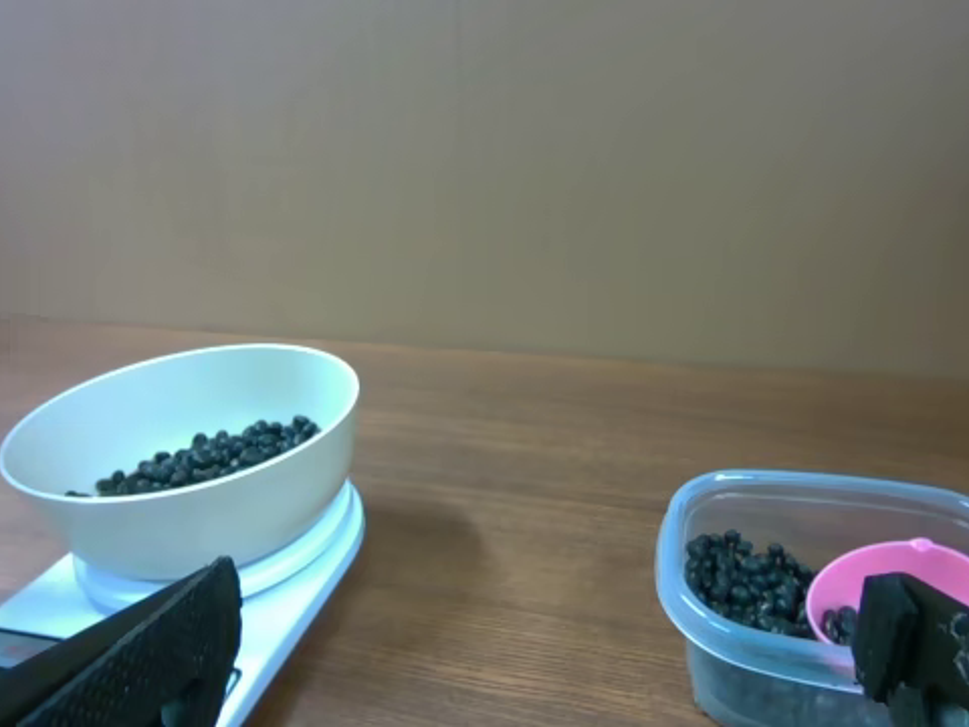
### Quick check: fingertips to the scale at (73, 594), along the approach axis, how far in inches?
6.8 inches

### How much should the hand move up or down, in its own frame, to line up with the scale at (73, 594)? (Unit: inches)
Down by 6.7 inches

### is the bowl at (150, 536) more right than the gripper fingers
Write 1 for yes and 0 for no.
0

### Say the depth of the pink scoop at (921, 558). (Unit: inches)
11.2 inches

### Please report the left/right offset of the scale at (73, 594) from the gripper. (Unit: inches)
Left by 9.6 inches

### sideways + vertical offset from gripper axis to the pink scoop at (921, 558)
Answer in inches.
Right by 6.2 inches and down by 4.9 inches

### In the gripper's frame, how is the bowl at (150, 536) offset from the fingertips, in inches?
Left by 6.9 inches, down by 4.4 inches and forward by 5.9 inches

